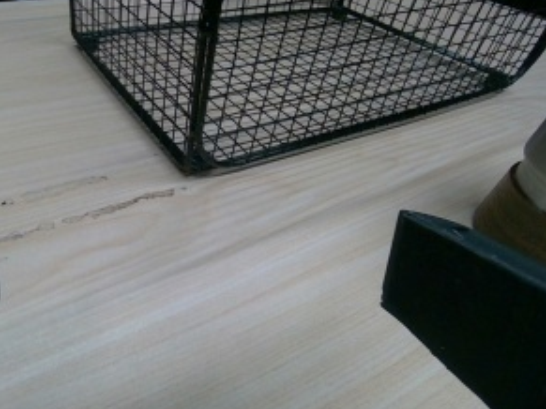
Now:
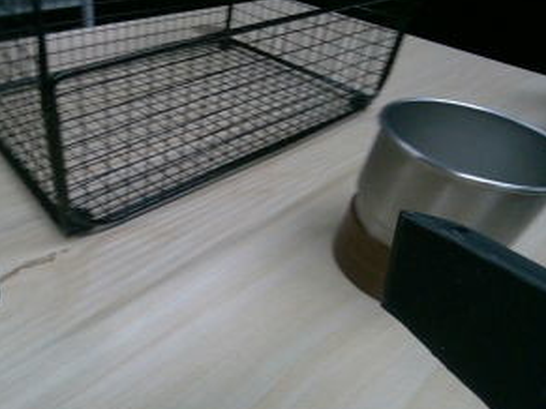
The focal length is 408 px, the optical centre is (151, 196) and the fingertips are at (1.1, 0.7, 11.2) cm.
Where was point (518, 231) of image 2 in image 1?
out of view
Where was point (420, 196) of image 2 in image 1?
out of view
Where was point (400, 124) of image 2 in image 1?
out of view
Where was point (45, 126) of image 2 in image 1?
[201, 45]
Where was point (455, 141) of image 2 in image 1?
out of view
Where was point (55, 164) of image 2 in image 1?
[198, 90]
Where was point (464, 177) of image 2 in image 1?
out of view
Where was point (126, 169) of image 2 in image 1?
[248, 117]
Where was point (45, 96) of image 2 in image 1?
[207, 12]
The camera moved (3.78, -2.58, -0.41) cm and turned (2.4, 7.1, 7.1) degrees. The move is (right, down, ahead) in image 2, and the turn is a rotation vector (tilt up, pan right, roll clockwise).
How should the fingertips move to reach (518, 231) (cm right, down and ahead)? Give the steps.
In image 1: out of view, so can't triangulate
Estimated depth ≈ 16.3 cm
Right of the camera = (x - centre x) · depth / focal length = (518 - 151) · 16.3 / 408 = 14.7 cm
Down from the camera = (y - centre y) · depth / focal length = (231 - 196) · 16.3 / 408 = 1.4 cm
From the fingertips = (right, down, depth) - fingertips = (14.7, 1.4, 16.3) - (1.1, 0.7, 11.2) = (13.6, 0.7, 5.1) cm
Is that point where the fingertips would close? no
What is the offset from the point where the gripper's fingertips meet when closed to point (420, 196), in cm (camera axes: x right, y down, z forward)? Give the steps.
In image 1: out of view, so can't triangulate
Estimated depth ≈ 16.7 cm
Right of the camera = (x - centre x) · depth / focal length = (420 - 151) · 16.7 / 408 = 11.0 cm
Down from the camera = (y - centre y) · depth / focal length = (196 - 196) · 16.7 / 408 = 0.0 cm
From the fingertips = (right, down, depth) - fingertips = (11.0, 0.0, 16.7) - (1.1, 0.7, 11.2) = (9.9, -0.7, 5.5) cm
Is that point where the fingertips would close? no
